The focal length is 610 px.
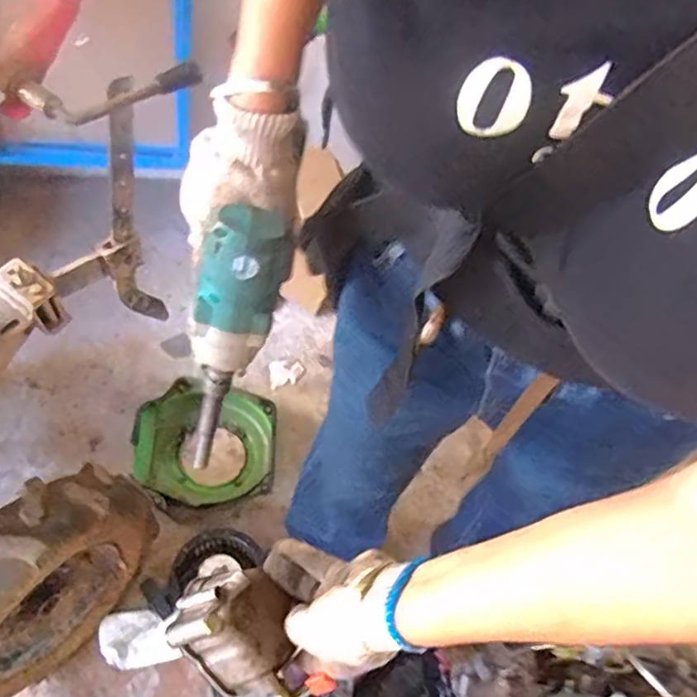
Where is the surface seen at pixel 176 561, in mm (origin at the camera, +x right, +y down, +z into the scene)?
(-303, 376, 1044)

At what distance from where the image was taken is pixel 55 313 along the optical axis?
35.85 inches

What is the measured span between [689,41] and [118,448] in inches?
48.00

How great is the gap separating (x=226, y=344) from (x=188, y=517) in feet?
2.55

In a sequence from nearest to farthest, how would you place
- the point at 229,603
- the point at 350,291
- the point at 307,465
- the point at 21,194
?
the point at 229,603 → the point at 350,291 → the point at 307,465 → the point at 21,194

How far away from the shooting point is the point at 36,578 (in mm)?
725

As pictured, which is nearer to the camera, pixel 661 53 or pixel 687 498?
pixel 661 53

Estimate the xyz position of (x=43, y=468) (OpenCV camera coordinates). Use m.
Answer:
(-0.588, 0.232, 1.133)

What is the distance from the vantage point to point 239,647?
440mm

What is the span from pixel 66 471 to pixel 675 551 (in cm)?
112.7

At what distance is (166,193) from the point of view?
1.57 metres

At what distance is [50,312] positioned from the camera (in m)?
0.90

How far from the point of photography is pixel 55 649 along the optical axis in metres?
0.90

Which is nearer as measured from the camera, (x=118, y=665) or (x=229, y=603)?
(x=229, y=603)

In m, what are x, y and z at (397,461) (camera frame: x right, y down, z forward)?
(0.054, 0.130, 0.699)

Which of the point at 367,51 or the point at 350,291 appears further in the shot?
the point at 350,291

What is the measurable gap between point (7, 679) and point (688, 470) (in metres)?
0.91

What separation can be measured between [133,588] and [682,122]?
106.8cm

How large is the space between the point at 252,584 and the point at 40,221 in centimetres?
133.7

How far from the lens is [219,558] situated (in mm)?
1064

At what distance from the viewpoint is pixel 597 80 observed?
0.19m

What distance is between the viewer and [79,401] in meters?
1.25

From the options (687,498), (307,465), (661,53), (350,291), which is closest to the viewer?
(661,53)
